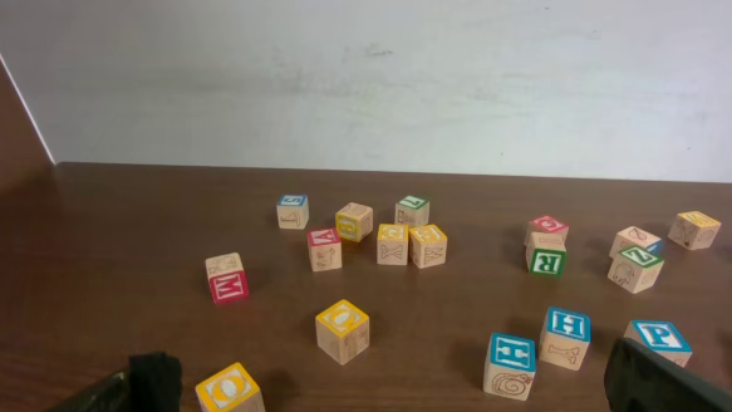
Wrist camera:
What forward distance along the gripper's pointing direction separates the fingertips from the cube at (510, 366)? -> ~13.1 cm
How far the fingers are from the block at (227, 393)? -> ~19.2 cm
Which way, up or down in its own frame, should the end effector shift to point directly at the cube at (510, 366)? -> down
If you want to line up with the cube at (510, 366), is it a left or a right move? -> right
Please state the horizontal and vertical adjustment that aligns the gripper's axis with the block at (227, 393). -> 9.3 cm left, then 12.9 cm down
